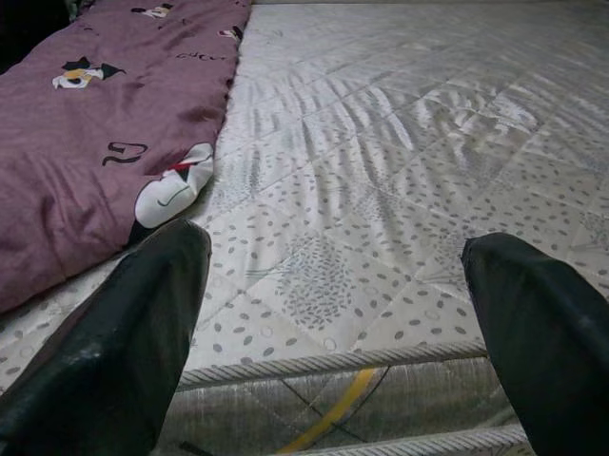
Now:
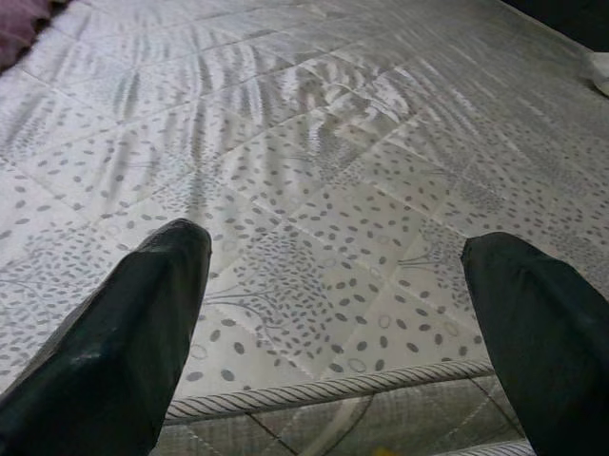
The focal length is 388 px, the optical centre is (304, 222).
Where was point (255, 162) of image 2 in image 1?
[420, 180]
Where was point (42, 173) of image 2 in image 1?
[274, 201]
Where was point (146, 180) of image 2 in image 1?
[344, 201]
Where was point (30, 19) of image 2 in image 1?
[223, 95]
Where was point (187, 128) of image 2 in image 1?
[358, 159]
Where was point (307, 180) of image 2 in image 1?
[467, 190]
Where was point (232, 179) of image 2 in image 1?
[407, 194]
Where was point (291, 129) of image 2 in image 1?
[439, 151]
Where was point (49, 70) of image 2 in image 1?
[245, 130]
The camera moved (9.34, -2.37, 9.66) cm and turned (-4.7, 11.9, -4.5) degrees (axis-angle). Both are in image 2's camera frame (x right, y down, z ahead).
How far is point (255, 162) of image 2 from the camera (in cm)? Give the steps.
Match in image 1: (420, 180)
Lens distortion: small
Corrected for the turn = (420, 180) rotated by (4.7, -11.9, 4.5) degrees = (341, 156)
Shift in x = 341 - 255 = 86 px
Pixels from centre = 341 - 304 = 37 px
Depth = (focal length * move right - pixels from centre * move ahead) / shift = (388 * 9.34 - 37 * 9.66) / 86 = (3623.92 - 357.42) / 86 = 3266.5 / 86 = 38.0 cm
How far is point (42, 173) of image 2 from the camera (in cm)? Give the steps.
Match in image 1: (274, 201)
Lens distortion: small
Corrected for the turn = (274, 201) rotated by (4.7, -11.9, 4.5) degrees = (193, 162)
Shift in x = 193 - 42 = 151 px
Pixels from centre = 193 - 304 = -111 px
Depth = (focal length * move right - pixels from centre * move ahead) / shift = (388 * 9.34 - (-111) * 9.66) / 151 = (3623.92 - (-1072.26)) / 151 = 4696.18 / 151 = 31.1 cm
